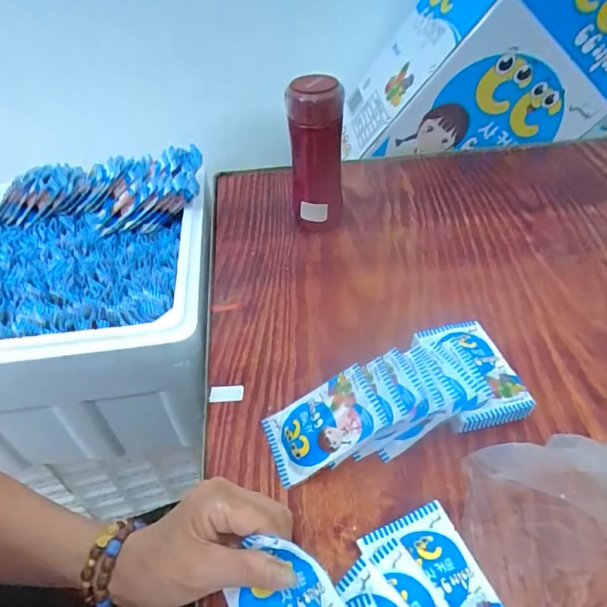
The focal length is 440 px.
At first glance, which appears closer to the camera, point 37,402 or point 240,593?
point 240,593

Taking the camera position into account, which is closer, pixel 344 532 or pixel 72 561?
pixel 72 561

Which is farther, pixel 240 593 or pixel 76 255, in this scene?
pixel 76 255

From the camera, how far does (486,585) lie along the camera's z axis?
304 mm

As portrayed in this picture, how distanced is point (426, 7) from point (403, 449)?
765 mm

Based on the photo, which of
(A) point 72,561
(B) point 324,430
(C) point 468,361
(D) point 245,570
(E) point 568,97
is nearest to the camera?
(D) point 245,570

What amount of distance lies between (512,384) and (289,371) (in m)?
0.207

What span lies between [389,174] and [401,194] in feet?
0.229

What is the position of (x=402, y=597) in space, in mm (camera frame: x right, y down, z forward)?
(66, 196, 296)

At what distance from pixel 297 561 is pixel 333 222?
448mm

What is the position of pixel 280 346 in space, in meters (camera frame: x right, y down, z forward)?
(-0.024, 0.046, 0.474)

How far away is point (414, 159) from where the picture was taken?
73.1cm

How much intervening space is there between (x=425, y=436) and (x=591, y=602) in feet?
0.491

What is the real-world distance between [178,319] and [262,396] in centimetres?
13.6

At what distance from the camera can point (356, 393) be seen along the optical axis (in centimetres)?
37.2

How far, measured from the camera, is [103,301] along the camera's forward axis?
0.526m

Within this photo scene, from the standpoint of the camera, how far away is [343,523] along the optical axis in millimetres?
343

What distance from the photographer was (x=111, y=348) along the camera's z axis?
0.459m

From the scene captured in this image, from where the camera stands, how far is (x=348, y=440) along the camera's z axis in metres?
0.362

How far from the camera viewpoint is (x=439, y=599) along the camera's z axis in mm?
295

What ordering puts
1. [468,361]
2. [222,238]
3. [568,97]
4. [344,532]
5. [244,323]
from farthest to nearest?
[568,97] > [222,238] > [244,323] > [468,361] > [344,532]

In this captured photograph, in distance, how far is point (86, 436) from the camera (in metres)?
0.562

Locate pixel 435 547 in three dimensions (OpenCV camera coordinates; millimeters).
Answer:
(96, 177, 320)
